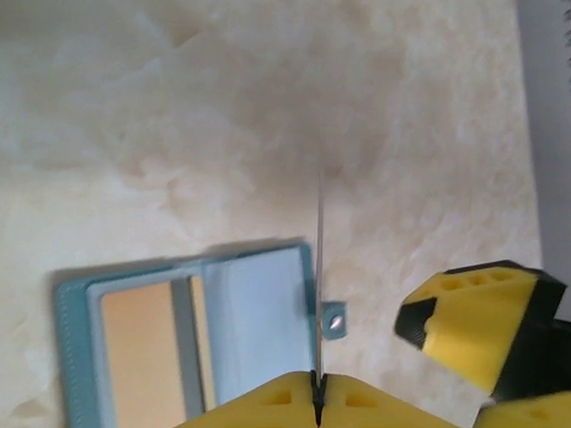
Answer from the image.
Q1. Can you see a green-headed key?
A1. nope

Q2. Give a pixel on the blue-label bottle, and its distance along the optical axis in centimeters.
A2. not in view

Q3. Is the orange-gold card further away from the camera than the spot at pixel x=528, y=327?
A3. yep

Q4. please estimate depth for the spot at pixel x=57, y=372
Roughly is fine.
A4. 22 centimeters

